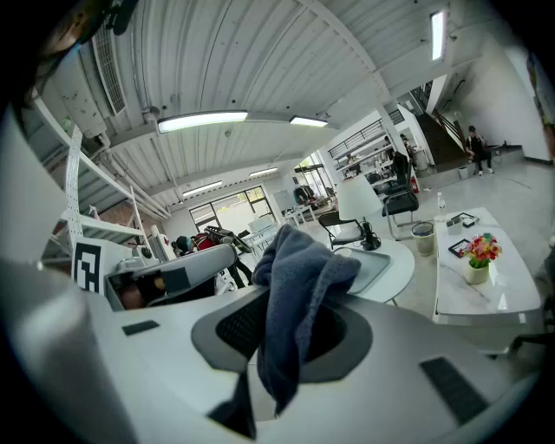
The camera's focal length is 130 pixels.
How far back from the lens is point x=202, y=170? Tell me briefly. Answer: The distance from the camera to point x=202, y=170 is 303 centimetres.
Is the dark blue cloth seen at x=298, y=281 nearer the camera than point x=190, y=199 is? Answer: yes
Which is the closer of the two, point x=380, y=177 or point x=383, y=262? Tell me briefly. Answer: Of point x=380, y=177 and point x=383, y=262, the one in front from the camera's view is point x=383, y=262.
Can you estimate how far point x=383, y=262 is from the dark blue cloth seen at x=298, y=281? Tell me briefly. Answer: The distance from the dark blue cloth seen at x=298, y=281 to point x=383, y=262 is 55 centimetres.
